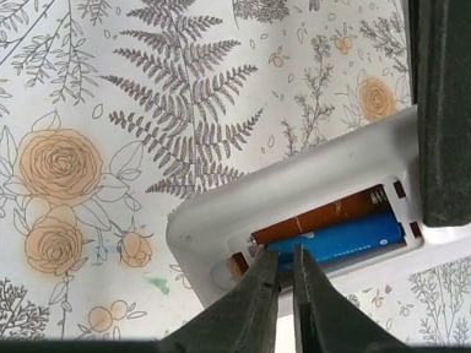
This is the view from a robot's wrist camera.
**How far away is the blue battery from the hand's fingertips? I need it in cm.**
2.7 centimetres.

